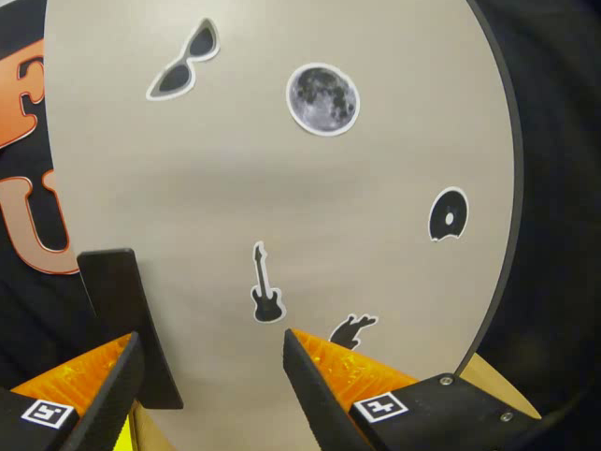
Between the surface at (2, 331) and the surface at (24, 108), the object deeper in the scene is the surface at (2, 331).
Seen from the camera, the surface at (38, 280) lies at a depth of 0.543 m.
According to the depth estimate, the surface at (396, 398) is 0.087 m from the camera.
